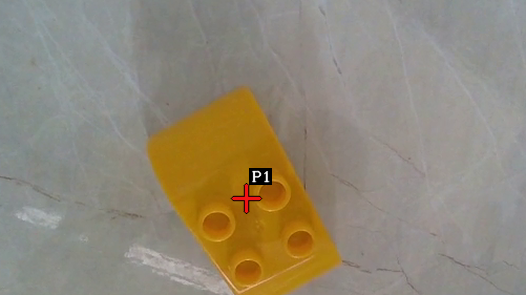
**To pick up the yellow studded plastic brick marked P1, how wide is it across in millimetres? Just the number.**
31

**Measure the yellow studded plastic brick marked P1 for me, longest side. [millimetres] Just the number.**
58

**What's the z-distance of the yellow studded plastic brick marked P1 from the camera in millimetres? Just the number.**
107

